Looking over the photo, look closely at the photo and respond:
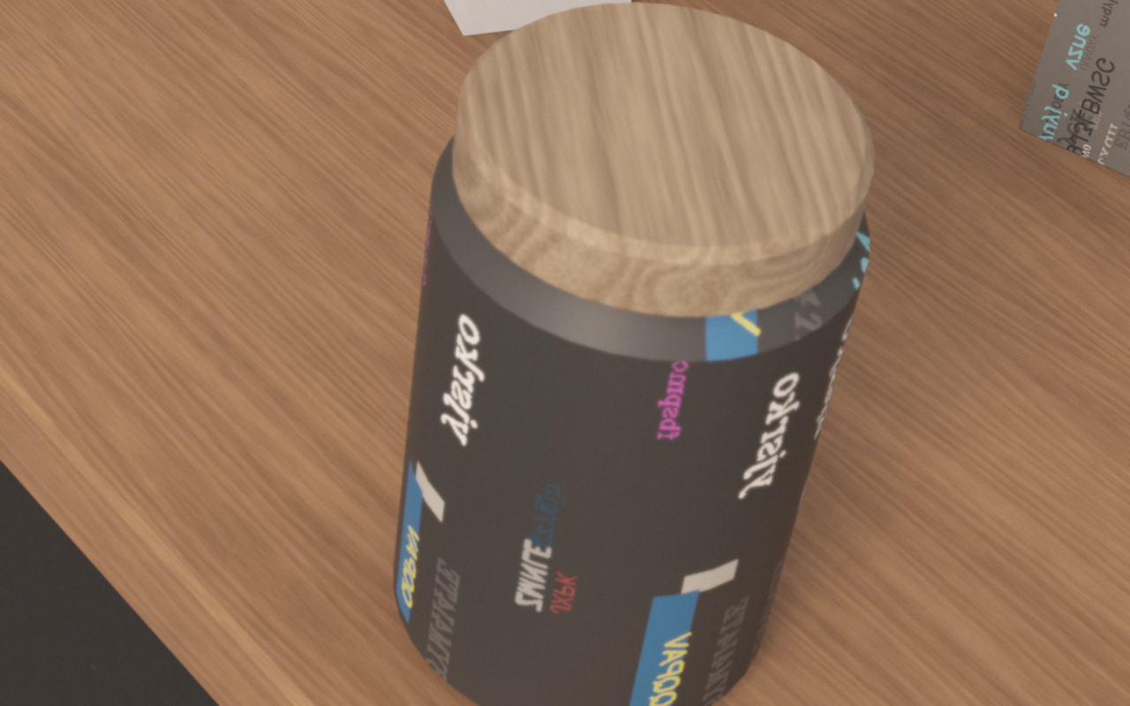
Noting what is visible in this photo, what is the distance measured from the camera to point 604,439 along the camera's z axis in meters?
0.371

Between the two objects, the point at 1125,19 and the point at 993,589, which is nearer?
the point at 993,589

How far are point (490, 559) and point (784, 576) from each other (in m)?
0.092

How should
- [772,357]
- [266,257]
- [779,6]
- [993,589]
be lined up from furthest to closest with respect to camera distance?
[779,6]
[266,257]
[993,589]
[772,357]

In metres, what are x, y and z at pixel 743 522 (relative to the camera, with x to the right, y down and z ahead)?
(0.032, 0.030, 0.395)

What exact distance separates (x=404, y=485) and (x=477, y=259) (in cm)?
7.2

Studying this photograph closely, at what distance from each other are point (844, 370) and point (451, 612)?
0.461 ft

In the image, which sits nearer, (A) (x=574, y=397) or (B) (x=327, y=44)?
(A) (x=574, y=397)

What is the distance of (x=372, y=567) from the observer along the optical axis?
1.503ft

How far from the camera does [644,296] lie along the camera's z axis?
0.353 metres

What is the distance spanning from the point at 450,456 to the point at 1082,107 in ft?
0.845

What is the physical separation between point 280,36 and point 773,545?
242mm

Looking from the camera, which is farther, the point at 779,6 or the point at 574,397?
the point at 779,6

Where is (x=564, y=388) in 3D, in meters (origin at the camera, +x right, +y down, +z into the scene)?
(0.000, 0.006, 0.366)

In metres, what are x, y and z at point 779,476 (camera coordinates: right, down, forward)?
(0.038, 0.022, 0.393)

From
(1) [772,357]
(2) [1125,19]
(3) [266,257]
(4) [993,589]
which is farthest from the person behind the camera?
(2) [1125,19]

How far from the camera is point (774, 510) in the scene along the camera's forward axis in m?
0.400

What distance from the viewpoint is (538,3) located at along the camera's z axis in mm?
599

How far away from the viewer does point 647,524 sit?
0.385 meters

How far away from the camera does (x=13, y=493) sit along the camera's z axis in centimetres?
137.9

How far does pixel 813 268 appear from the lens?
36.2 centimetres

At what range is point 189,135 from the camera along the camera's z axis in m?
0.554

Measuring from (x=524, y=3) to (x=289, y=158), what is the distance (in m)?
0.086
